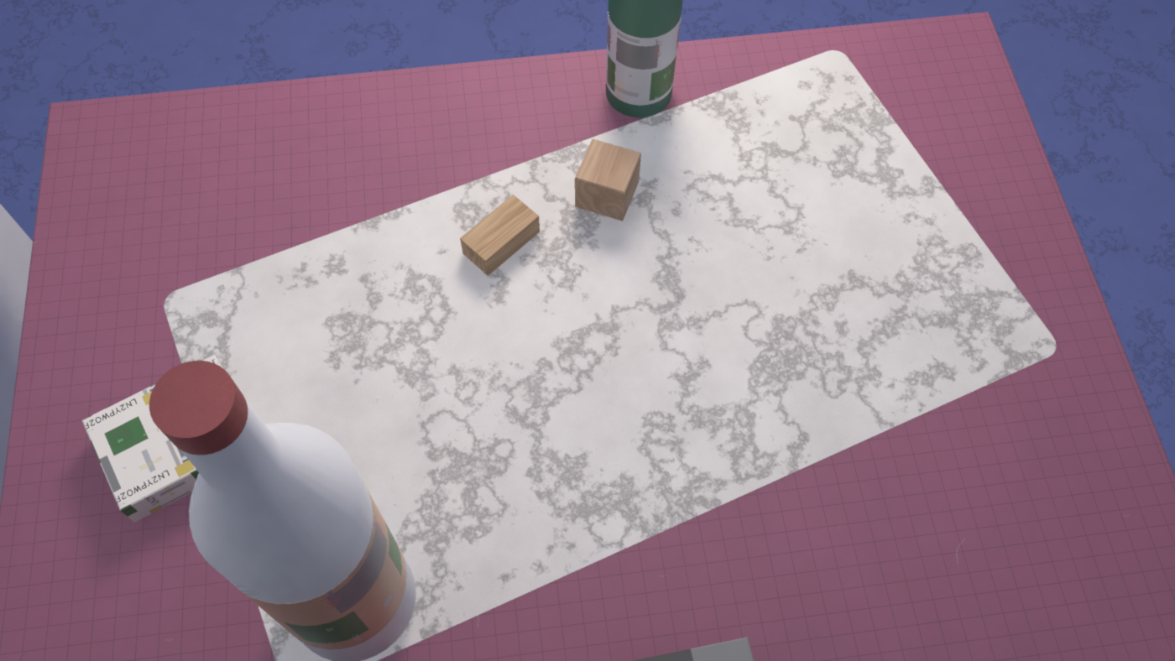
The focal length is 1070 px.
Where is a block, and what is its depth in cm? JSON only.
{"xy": [500, 235], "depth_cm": 74.1}
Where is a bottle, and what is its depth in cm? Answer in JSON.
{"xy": [286, 517], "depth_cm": 44.5}
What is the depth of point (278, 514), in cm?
44.1
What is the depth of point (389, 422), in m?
0.699
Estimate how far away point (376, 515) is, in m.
0.527
